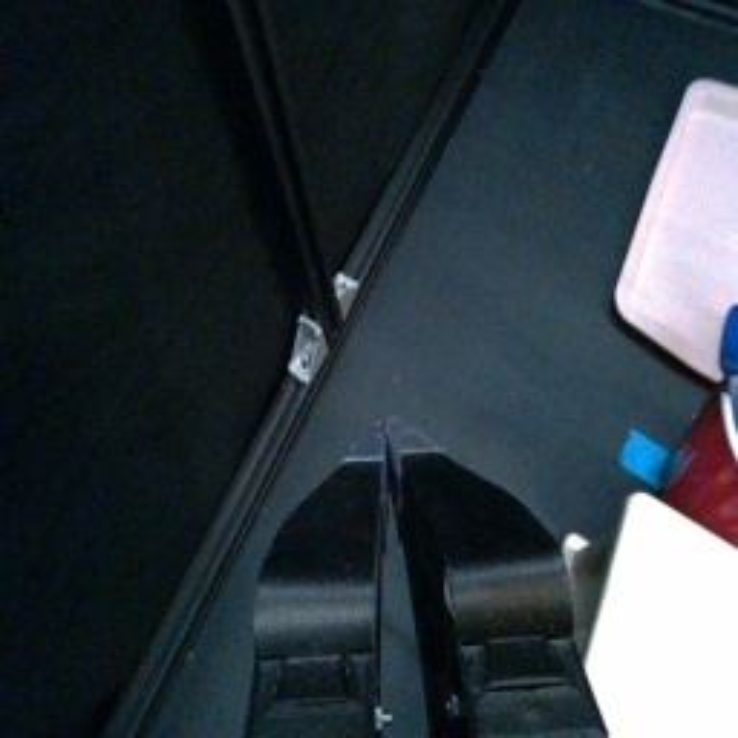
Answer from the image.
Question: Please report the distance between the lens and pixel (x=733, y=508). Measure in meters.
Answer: 0.214 meters

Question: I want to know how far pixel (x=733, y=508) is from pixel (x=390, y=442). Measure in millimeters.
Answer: 195 millimeters

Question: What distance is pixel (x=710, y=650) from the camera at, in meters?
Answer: 0.181 meters

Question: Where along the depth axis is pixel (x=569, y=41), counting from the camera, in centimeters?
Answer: 40.8 centimeters

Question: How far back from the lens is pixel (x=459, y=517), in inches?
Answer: 3.3 inches

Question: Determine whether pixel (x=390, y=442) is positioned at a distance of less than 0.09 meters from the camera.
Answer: Nope

